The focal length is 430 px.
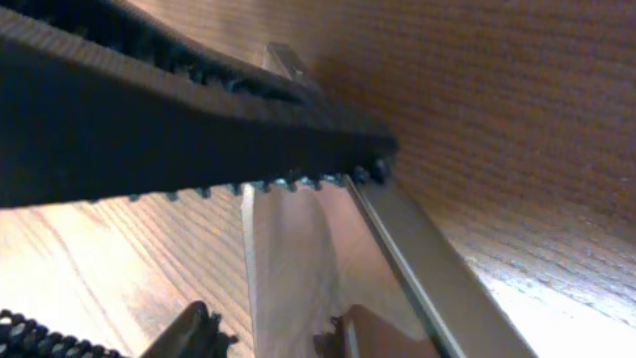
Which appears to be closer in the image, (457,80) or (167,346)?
(167,346)

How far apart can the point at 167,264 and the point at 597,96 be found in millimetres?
217

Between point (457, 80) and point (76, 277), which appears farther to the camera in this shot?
point (76, 277)

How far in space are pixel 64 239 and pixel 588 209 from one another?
36.6 centimetres

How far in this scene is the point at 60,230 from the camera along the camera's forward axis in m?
0.347

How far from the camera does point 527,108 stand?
120 millimetres

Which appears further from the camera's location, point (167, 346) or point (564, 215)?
point (564, 215)

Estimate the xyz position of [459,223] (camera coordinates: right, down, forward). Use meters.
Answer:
(0.043, 0.014, 0.134)

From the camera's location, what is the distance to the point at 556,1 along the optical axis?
0.113 meters

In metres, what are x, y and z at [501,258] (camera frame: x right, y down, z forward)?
(0.053, 0.023, 0.127)

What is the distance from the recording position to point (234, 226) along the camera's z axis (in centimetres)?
20.2

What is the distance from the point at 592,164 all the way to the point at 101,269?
0.304 metres

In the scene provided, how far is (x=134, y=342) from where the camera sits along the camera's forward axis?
278 millimetres

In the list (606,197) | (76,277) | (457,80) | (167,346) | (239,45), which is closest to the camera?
(167,346)

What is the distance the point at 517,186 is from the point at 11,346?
0.138m

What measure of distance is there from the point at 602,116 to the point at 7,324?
6.23 inches

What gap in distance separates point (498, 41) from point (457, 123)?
1.00 inches

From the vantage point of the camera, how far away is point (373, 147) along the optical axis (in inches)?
2.38

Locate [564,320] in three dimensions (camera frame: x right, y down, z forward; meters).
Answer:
(0.065, 0.038, 0.118)

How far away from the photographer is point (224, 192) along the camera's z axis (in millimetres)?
203

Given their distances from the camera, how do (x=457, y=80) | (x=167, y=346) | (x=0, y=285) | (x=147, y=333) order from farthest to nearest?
(x=0, y=285) → (x=147, y=333) → (x=457, y=80) → (x=167, y=346)

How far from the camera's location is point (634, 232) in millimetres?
108

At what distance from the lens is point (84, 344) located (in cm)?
10.3
